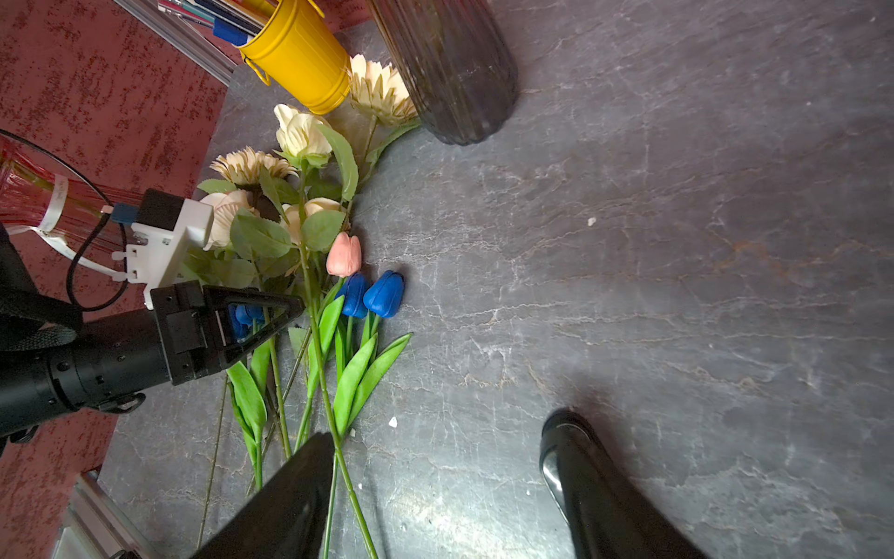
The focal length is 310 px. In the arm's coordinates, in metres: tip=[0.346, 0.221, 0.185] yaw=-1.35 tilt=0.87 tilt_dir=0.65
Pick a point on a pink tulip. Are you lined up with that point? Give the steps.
Pink tulip: at (342, 262)
Where the gripper would land if lowered straight down: (542, 409)
Error right in the image: about -0.187 m
Error up in the image: about 0.128 m
Image right, in the arm's axes = (cos(yaw), sin(yaw)) = (cos(-1.35), sin(-1.35)) = (0.219, -0.976)
Image up, in the arm's axes = (-sin(yaw), cos(yaw)) = (0.976, 0.219)
Move = error right * image right + error up * image up = -0.187 * (0.219, -0.976) + 0.128 * (0.976, 0.219) = (0.084, 0.211) m
New position = tip + move = (0.346, 0.221) + (0.084, 0.211) = (0.430, 0.432) m
Distance to move = sqrt(0.084^2 + 0.211^2) = 0.227 m
Lined up (within 0.02 m)? 0.227 >= 0.02, so no
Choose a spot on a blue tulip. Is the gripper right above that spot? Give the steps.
Blue tulip: at (383, 297)
Where the gripper would land if lowered straight down: (542, 409)
Error right in the image: about -0.132 m
Error up in the image: about 0.087 m
Image right, in the arm's axes = (cos(yaw), sin(yaw)) = (cos(-1.35), sin(-1.35)) = (0.219, -0.976)
Image up, in the arm's axes = (-sin(yaw), cos(yaw)) = (0.976, 0.219)
Move = error right * image right + error up * image up = -0.132 * (0.219, -0.976) + 0.087 * (0.976, 0.219) = (0.056, 0.148) m
New position = tip + move = (0.346, 0.221) + (0.056, 0.148) = (0.402, 0.369) m
Distance to move = sqrt(0.056^2 + 0.148^2) = 0.158 m
Lined up (within 0.02 m)? 0.158 >= 0.02, so no
